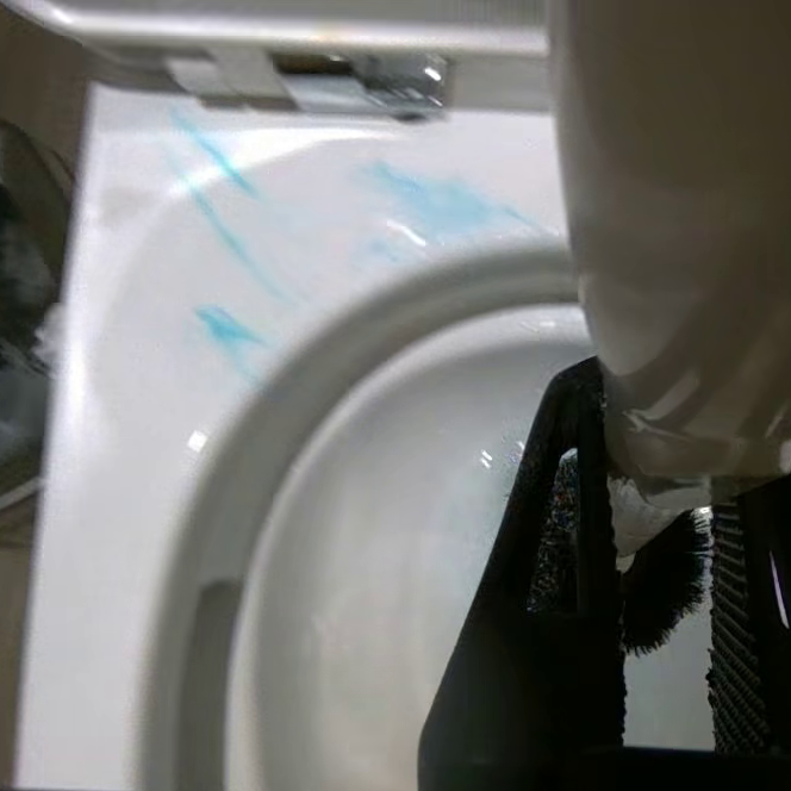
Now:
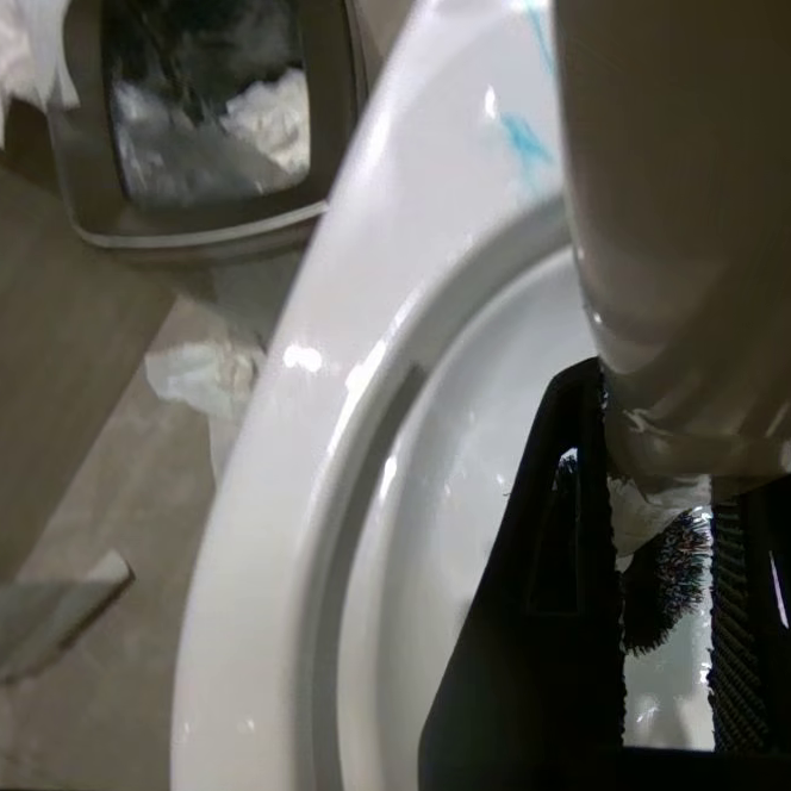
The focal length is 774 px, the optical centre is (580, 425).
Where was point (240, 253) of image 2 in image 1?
hidden
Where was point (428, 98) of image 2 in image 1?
[116, 317]
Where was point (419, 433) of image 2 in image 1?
[251, 646]
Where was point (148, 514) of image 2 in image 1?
hidden
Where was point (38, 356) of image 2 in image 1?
out of view
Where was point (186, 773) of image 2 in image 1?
out of view
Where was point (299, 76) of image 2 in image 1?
hidden
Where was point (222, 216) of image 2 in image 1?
[19, 470]
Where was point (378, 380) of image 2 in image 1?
[152, 632]
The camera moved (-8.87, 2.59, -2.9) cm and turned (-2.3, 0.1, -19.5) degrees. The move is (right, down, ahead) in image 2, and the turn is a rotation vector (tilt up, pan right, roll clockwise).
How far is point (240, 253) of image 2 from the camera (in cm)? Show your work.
In image 1: hidden, so can't triangulate
Estimated depth: about 45.4 cm
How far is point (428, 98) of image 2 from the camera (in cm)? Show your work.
In image 1: (116, 317)
Lens distortion: small
Without the rotation = (116, 317) rotated by (2.3, -0.1, 19.5) degrees = (178, 134)
Shift in x = 178 - 428 = -250 px
Pixels from centre = 178 - 580 = -402 px
Depth = (focal length * move right - pixels from centre * move ahead) / shift = (774 * (-8.87) - (-402) * (-2.9)) / (-250) = (-6865.38 - 1165.8) / (-250) = -8031.18 / (-250) = 32.1 cm
